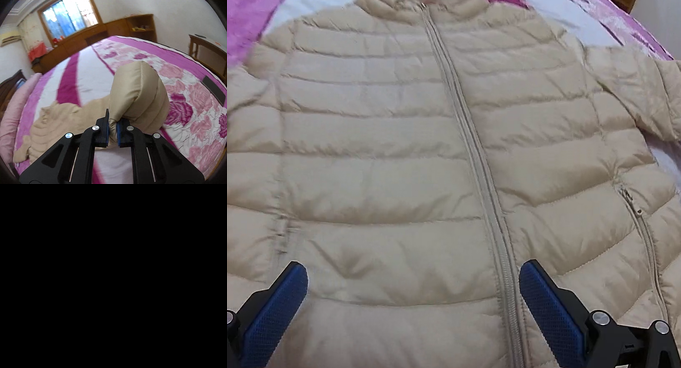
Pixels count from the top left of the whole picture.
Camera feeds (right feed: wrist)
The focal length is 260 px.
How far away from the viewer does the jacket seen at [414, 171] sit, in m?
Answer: 0.16 metres
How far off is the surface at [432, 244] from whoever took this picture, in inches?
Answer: 5 inches
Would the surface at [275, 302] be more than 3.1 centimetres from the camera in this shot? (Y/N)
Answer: Y
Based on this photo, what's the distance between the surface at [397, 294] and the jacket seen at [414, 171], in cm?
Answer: 8 centimetres
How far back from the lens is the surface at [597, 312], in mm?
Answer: 70 millimetres
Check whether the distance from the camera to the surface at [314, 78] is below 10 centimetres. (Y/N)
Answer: N
